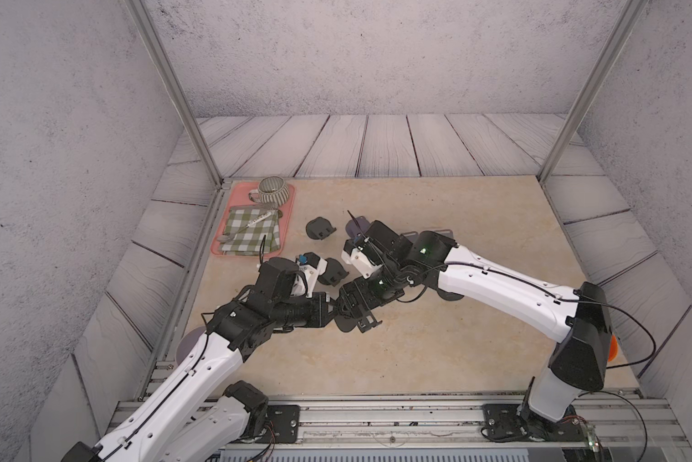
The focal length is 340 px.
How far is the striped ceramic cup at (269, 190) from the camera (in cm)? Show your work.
Opposite edges: (249, 190), (289, 190)
True size ≈ 13.0 cm
Size in the image = 289 - 249 = 40 px
Depth = focal length * true size / size in the image = 340 * 13.0 / 40 = 110.5 cm
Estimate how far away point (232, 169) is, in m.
1.243
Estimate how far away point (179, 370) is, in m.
0.477
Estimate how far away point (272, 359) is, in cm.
84.3
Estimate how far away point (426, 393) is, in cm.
81.0
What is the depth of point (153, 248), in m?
0.890
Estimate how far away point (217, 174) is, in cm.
124.6
